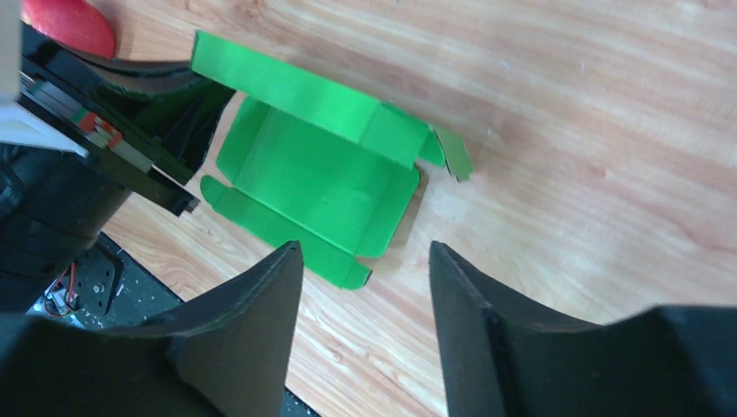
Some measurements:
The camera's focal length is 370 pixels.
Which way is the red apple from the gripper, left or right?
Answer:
Left.
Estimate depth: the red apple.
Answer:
323 millimeters.
